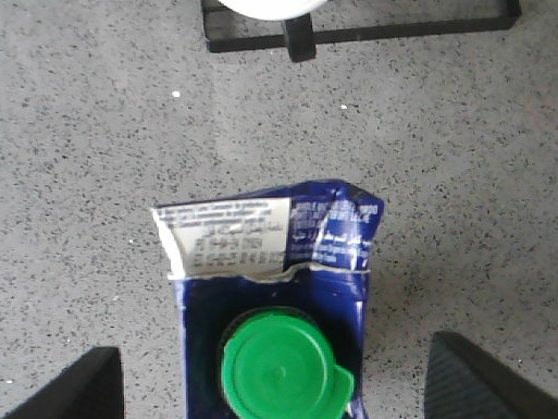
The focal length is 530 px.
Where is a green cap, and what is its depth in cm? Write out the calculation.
Position in the image: (285, 385)
Opposite edges: (224, 347), (346, 404)
Size in the image = √((346 - 224)² + (404 - 347)²) = 135 px
Physical size ≈ 3.7 cm
Distance from the camera = focal length × physical size / size in the image = 530 × 3.7 / 135 = 14.5 cm
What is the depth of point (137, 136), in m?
0.37
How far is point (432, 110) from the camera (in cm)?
39.0
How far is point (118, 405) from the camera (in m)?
0.10
